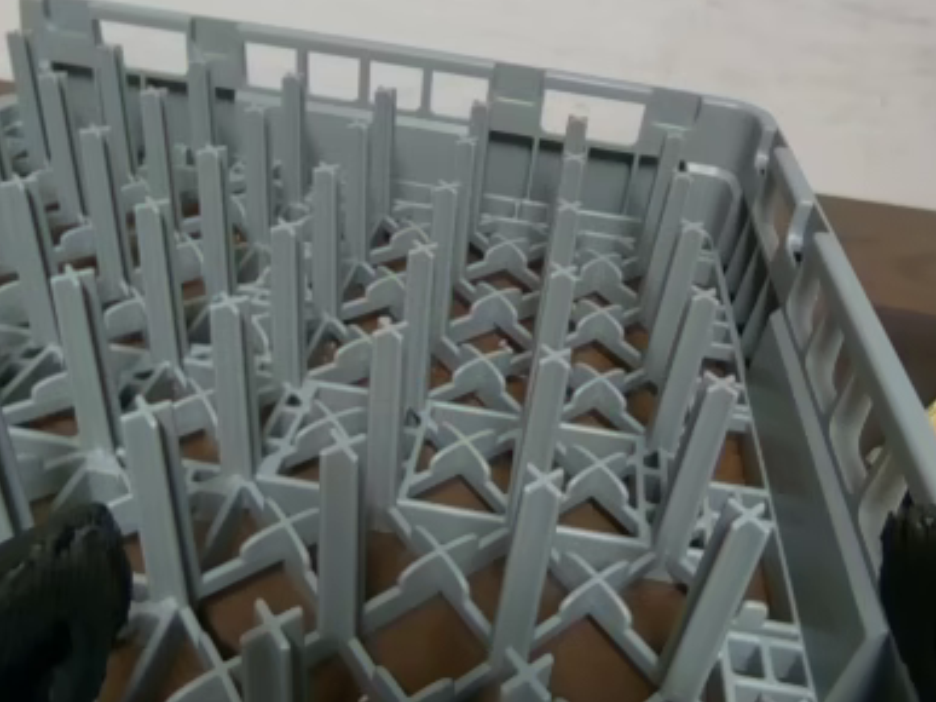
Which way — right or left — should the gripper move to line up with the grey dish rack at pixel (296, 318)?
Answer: Left
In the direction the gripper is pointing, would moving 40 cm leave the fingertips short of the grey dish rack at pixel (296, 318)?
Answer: No
